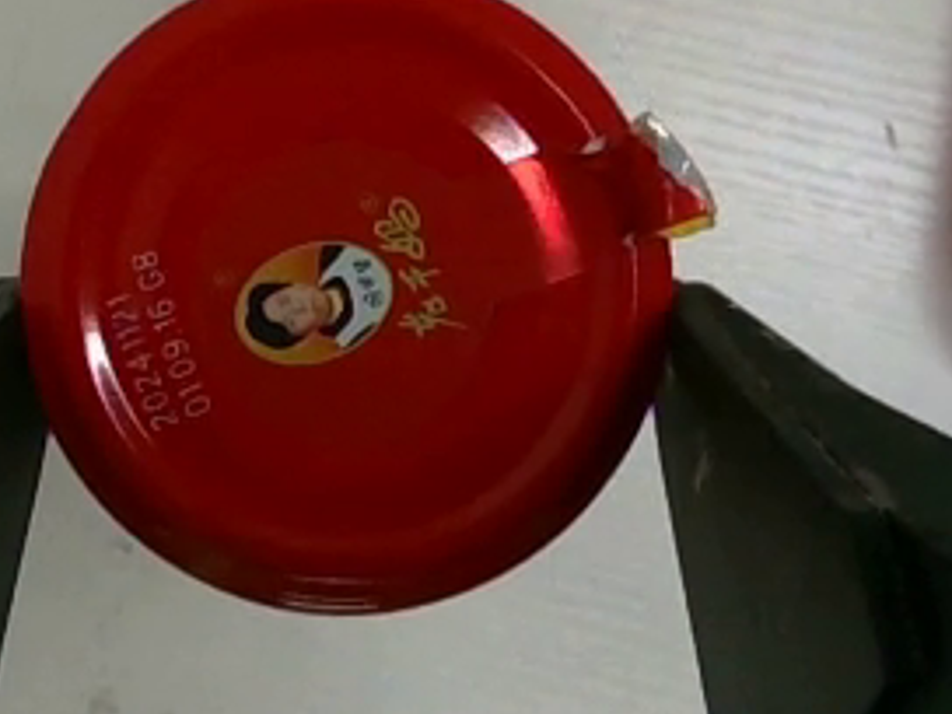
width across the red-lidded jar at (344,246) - 0.07 m
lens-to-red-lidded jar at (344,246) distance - 0.14 m
